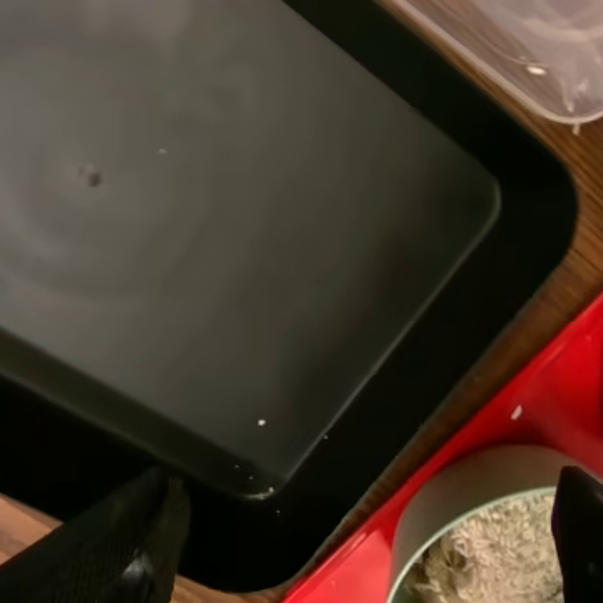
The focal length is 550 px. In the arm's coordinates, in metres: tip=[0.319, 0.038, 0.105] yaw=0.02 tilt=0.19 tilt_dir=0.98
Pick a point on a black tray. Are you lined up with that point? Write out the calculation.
Black tray: pixel (136, 185)
Spot straight below the gripper: (333, 301)
Gap right in the picture ~ -0.066 m
Gap up in the picture ~ 0.043 m
Picture right, in the arm's axes = (cos(yaw), sin(yaw)) = (cos(0.02), sin(0.02)) = (1.000, 0.020)
Picture up, in the arm's axes = (-sin(yaw), cos(yaw)) = (-0.020, 1.000)
Move = gap right * picture right + gap up * picture up = -0.066 * (1.000, 0.020) + 0.043 * (-0.020, 1.000) = (-0.067, 0.042) m
Goal = tip + move = (0.319, 0.038) + (-0.067, 0.042) = (0.252, 0.080) m
Length of the move = sqrt((-0.067)**2 + 0.042**2) = 0.079 m
Lined up (within 0.02 m)? 0.079 >= 0.02, so no
